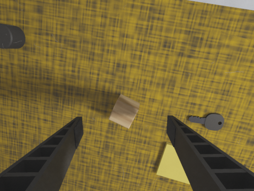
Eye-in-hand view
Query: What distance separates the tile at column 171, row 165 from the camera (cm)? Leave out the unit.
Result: 21.4
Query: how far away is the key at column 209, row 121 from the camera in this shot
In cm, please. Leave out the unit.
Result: 19.5
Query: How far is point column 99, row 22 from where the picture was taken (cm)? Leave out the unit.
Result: 18.6
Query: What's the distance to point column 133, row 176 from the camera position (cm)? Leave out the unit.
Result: 23.1
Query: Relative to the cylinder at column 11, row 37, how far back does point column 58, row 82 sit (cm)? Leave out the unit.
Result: 3.0
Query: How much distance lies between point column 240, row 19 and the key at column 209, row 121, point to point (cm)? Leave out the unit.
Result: 10.7
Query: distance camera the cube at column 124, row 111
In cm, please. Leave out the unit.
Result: 18.2
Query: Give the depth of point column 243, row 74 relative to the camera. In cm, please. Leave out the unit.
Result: 18.1
